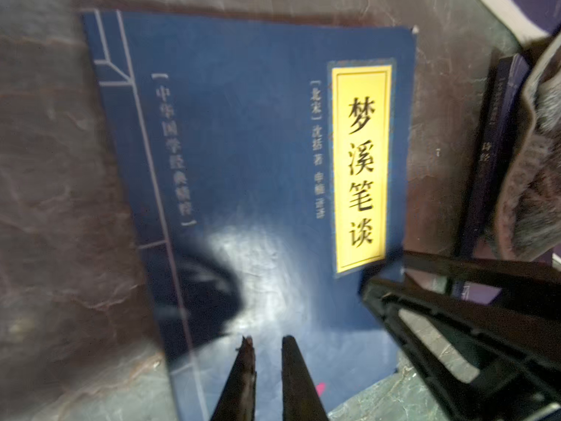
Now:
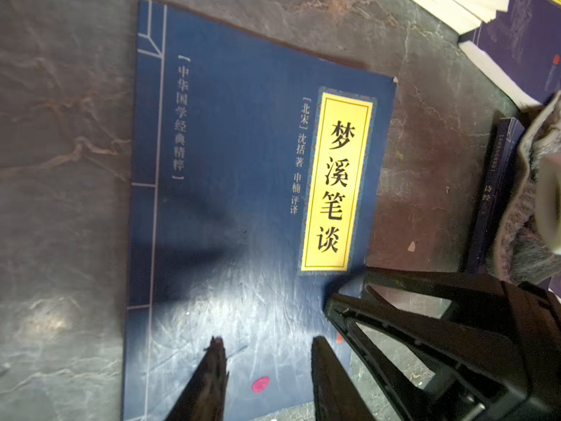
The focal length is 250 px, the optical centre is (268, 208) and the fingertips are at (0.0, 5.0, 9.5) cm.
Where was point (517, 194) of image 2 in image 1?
[520, 150]
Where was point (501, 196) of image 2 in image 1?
[502, 155]
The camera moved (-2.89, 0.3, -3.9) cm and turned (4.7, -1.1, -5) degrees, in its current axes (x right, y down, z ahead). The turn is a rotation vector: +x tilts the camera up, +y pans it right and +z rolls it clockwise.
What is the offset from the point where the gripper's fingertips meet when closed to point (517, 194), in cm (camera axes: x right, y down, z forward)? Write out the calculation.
In image 1: (520, 150)
Lens distortion: small
With the camera's turn undone = (520, 150) rotated by (-4.7, 1.1, 5) degrees = (530, 193)
Shift in x = 530 - 517 = 13 px
Pixels from centre = 530 - 268 = 262 px
Depth = (focal length · move right - pixels from centre · move ahead) / shift = (250 · (-2.89) - 262 · (-3.9)) / 13 = (-722.5 - (-1021.8)) / 13 = 299.3 / 13 = 23.0 cm
Right of the camera = (x - centre x) · depth / focal length = (517 - 268) · 23.0 / 250 = 22.9 cm
Down from the camera = (y - centre y) · depth / focal length = (194 - 208) · 23.0 / 250 = -1.3 cm
From the fingertips = (right, down, depth) - fingertips = (22.9, -1.3, 23.0) - (0.0, 5.0, 9.5) = (22.9, -6.3, 13.5) cm
Between the fingers? no
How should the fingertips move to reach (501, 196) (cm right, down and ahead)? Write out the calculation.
In image 1: (502, 155)
Lens distortion: small
With the camera's turn undone = (502, 155) rotated by (-4.7, 1.1, 5) degrees = (511, 196)
Shift in x = 511 - 501 = 10 px
Pixels from centre = 511 - 268 = 243 px
Depth = (focal length · move right - pixels from centre · move ahead) / shift = (250 · (-2.89) - 243 · (-3.9)) / 10 = (-722.5 - (-947.7)) / 10 = 225.2 / 10 = 22.5 cm
Right of the camera = (x - centre x) · depth / focal length = (501 - 268) · 22.5 / 250 = 21.0 cm
Down from the camera = (y - centre y) · depth / focal length = (196 - 208) · 22.5 / 250 = -1.1 cm
From the fingertips = (right, down, depth) - fingertips = (21.0, -1.1, 22.5) - (0.0, 5.0, 9.5) = (21.0, -6.1, 13.0) cm
Between the fingers? no
